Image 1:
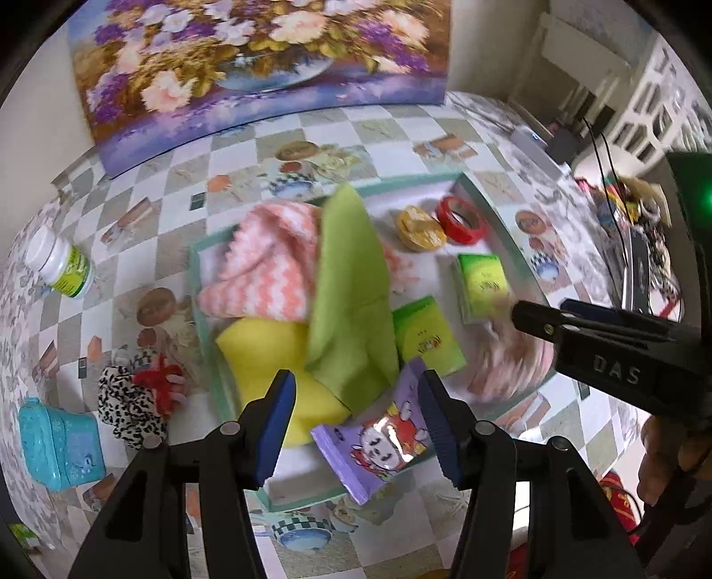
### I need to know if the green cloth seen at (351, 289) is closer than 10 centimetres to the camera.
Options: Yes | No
No

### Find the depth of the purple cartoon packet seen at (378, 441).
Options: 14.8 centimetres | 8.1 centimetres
14.8 centimetres

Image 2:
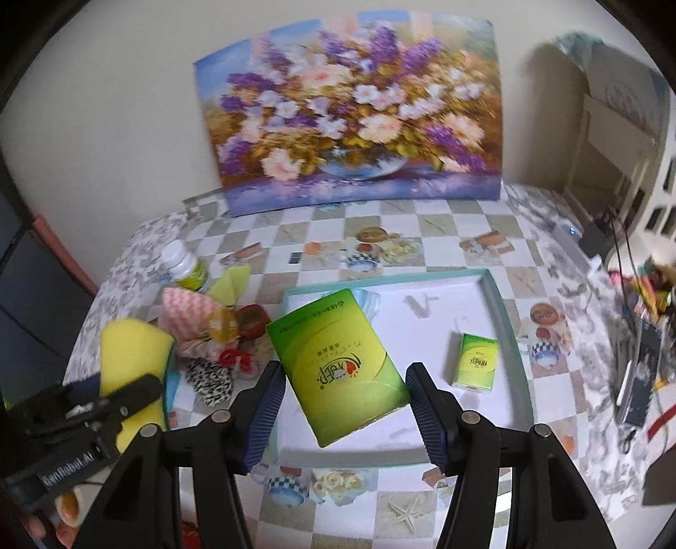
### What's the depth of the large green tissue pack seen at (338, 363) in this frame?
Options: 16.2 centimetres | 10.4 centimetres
10.4 centimetres

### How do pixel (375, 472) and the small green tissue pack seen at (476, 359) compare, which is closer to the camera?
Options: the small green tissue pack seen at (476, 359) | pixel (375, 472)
pixel (375, 472)

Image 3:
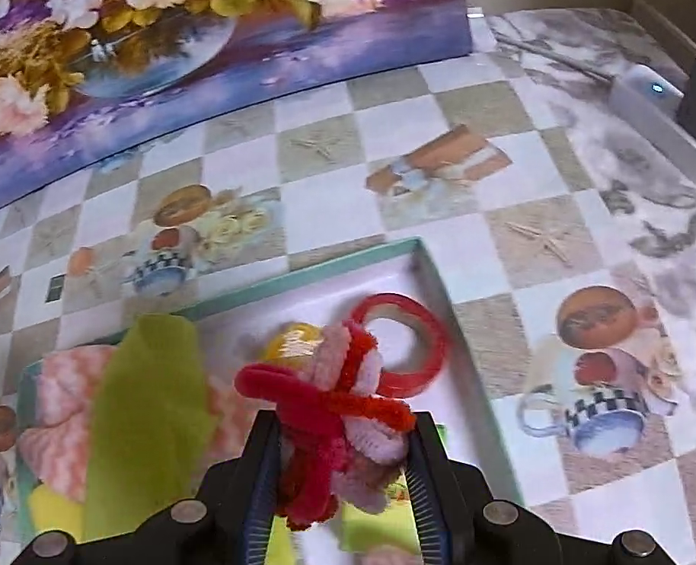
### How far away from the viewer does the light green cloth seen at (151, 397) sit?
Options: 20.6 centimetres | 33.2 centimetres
20.6 centimetres

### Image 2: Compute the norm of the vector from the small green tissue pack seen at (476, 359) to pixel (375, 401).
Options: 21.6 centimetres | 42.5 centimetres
21.6 centimetres

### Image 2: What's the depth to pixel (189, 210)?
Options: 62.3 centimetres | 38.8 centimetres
62.3 centimetres

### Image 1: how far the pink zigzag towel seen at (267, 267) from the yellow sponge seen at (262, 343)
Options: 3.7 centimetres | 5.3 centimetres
5.3 centimetres

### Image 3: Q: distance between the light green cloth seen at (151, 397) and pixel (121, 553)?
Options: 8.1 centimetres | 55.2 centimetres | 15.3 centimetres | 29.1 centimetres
15.3 centimetres

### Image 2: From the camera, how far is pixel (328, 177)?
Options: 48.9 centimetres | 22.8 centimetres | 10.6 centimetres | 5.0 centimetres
48.9 centimetres

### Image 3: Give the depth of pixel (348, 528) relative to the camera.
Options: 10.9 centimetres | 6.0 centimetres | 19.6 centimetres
19.6 centimetres

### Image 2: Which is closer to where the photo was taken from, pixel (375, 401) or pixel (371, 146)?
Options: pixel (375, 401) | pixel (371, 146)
pixel (375, 401)

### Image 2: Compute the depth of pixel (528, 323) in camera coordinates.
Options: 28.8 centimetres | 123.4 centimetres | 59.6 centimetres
28.8 centimetres

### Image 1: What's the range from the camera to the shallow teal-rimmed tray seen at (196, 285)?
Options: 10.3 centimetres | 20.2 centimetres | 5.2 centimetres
20.2 centimetres

